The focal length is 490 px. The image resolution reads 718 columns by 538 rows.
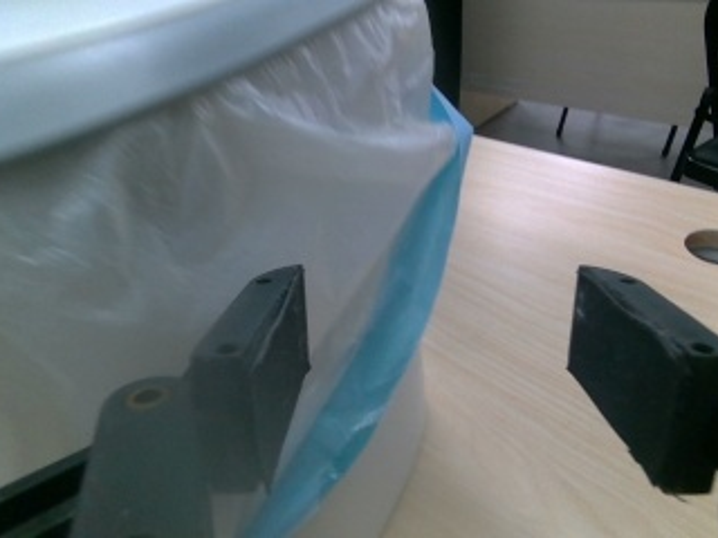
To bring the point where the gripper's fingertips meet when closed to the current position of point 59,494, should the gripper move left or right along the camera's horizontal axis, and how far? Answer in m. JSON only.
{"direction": "left", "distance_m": 0.056}

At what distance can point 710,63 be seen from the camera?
888 mm

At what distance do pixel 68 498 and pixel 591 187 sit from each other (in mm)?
501

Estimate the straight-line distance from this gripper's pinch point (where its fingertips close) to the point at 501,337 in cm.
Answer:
25.0

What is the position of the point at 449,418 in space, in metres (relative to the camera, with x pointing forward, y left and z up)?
(0.300, -0.057, -0.093)

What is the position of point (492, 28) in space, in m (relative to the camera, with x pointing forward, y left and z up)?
(1.851, -0.520, 0.937)

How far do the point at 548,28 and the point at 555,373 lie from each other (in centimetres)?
174.9

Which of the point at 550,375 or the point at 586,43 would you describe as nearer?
the point at 550,375

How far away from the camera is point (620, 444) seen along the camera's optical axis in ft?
0.872

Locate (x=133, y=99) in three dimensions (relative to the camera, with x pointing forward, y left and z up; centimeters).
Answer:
(8.7, 3.9, 2.9)

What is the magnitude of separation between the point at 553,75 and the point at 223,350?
1985 millimetres

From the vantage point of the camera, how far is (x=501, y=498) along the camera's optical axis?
258 mm

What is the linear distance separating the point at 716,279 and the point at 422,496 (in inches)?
10.87

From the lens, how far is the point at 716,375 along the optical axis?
65mm

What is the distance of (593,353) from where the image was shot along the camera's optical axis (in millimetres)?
91

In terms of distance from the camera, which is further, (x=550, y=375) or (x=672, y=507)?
(x=550, y=375)

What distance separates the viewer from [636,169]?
1695 mm

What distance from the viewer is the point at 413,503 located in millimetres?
266

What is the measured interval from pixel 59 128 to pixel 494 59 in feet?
6.891

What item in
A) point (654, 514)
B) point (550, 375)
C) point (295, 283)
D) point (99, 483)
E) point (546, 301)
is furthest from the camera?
point (546, 301)

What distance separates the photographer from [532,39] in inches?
68.77

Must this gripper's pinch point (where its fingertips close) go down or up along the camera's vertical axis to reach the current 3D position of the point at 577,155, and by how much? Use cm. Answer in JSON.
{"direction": "up", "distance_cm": 44.9}

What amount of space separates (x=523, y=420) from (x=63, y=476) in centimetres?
27.1

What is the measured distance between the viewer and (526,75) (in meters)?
1.845

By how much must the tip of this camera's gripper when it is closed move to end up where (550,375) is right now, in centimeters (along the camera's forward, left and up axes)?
(19.9, -10.8, -6.4)

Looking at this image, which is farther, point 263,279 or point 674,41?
point 674,41

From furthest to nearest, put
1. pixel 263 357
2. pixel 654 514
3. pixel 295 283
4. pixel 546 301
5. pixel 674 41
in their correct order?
1. pixel 674 41
2. pixel 546 301
3. pixel 654 514
4. pixel 295 283
5. pixel 263 357
